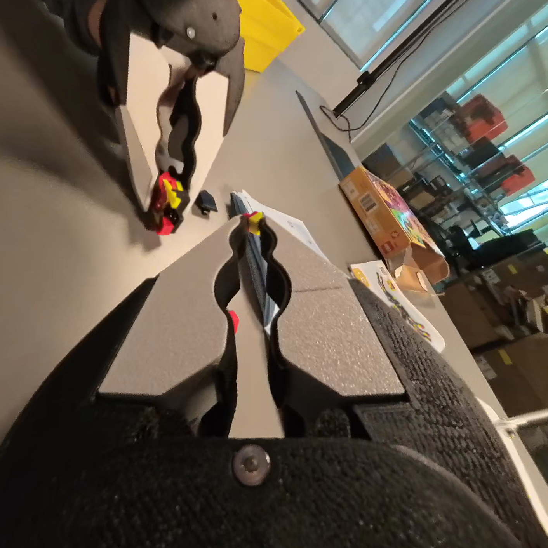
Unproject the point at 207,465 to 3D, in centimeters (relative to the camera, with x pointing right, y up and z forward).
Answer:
(-1.1, -3.0, 5.2)

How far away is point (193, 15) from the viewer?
179 millimetres

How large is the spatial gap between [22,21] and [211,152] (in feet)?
0.59

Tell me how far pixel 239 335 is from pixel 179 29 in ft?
0.64

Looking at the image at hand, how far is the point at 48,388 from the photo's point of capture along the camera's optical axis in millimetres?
65

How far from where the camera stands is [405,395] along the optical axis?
6.8 centimetres

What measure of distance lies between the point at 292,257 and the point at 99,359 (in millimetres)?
63

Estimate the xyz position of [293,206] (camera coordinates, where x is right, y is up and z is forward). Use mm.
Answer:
(22, 80, 363)

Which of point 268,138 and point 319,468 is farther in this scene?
point 268,138

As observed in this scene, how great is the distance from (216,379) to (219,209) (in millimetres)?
208

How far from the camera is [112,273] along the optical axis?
16.6 cm

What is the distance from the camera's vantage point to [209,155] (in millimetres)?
210

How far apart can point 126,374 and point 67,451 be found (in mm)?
16

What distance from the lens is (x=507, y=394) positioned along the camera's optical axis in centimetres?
232.9

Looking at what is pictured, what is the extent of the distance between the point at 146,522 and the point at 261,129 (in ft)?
1.47

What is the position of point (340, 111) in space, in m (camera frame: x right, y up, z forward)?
(0.189, 0.470, 0.877)

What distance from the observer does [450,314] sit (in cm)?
262.7

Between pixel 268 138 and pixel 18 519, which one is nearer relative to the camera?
pixel 18 519

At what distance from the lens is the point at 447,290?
2.69 metres

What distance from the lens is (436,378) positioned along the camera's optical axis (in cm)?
7.2
